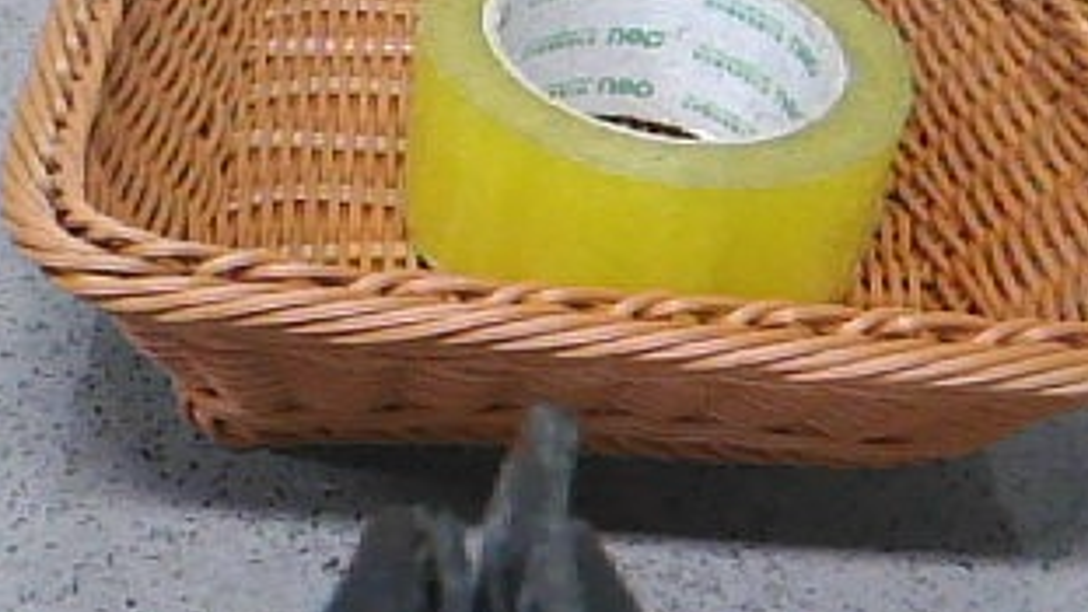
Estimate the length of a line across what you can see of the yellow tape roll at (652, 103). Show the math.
Actual size ≈ 10.3 cm
Opposite edges: (415, 85), (899, 130)
Size in the image = sqrt((899 - 415)^2 + (130 - 85)^2) = 486 px
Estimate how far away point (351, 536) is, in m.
0.342
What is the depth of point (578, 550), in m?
0.108
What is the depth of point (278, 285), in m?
0.296
